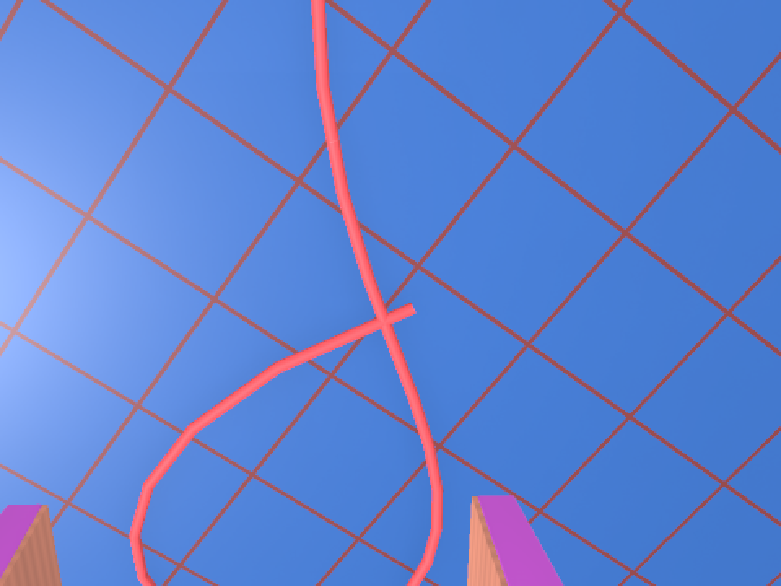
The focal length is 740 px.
What is the two-direction offset between the gripper axis and pixel (186, 64)? (in inches)
Left 0.8 inches / up 2.6 inches.

Teleop check — nudging the hand 2 inches forward, would it still be short of pixel (186, 64)? Write 1 for yes and 0 for no.
1

